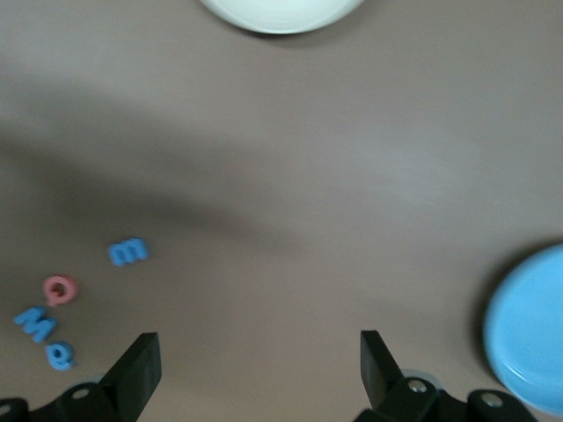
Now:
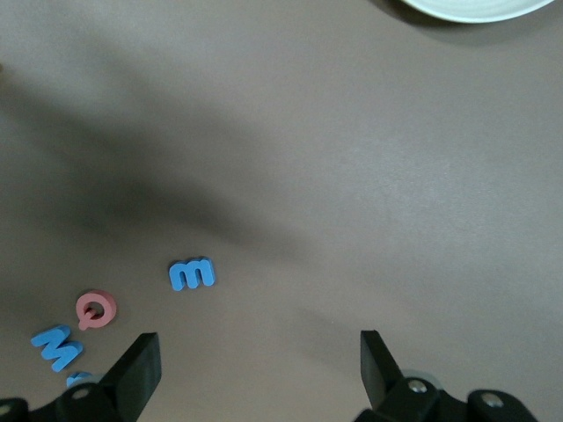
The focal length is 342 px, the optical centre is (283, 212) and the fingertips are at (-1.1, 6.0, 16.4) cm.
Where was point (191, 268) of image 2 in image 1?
[125, 246]
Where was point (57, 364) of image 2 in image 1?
[37, 336]
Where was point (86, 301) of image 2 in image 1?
[51, 283]
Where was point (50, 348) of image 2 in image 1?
[30, 324]
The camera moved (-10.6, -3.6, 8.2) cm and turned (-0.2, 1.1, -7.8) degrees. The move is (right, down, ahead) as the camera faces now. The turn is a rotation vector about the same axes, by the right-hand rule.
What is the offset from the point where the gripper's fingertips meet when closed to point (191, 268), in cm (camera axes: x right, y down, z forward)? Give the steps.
Match in image 1: (125, 246)
Lens distortion: small
With the camera's turn undone = (125, 246) rotated by (0.2, -1.1, 7.8) degrees = (114, 223)
Parallax in x = 114 - 191 = -77 px
Pixels from centre = 114 - 283 = -169 px
Depth = (focal length × move right - pixels from centre × move ahead) / parallax = (342 × (-10.6) - (-169) × 8.2) / (-77) = (-3625.2 - (-1385.8)) / (-77) = -2239.4 / (-77) = 29.1 cm
Right of the camera = (x - centre x) × depth / focal length = (191 - 283) × 29.1 / 342 = -7.8 cm
Down from the camera = (y - centre y) × depth / focal length = (268 - 212) × 29.1 / 342 = 4.8 cm
Offset = (right, down, depth) - fingertips = (-7.8, 4.8, 29.1) - (-1.1, 6.0, 16.4) = (-6.7, -1.2, 12.7) cm
If I closed now, would that point be between the fingertips? no
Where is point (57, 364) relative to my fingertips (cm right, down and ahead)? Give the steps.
Match in image 1: (37, 336)
Lens distortion: small
With the camera's turn undone = (37, 336) rotated by (0.2, -1.1, 7.8) degrees = (12, 301)
Parallax in y = 301 - 364 = -63 px
Pixels from centre = 301 - 212 = 89 px
Depth = (focal length × move down - pixels from centre × move ahead) / parallax = (342 × (-3.6) - 89 × 8.2) / (-63) = (-1231.2 - 729.8) / (-63) = -1961 / (-63) = 31.1 cm
Right of the camera ≈ -20.8 cm
Down from the camera ≈ 14.0 cm
Offset = (right, down, depth) - fingertips = (-20.8, 14.0, 31.1) - (-1.1, 6.0, 16.4) = (-19.7, 8.0, 14.7) cm
If I closed now, would that point be between the fingertips? no
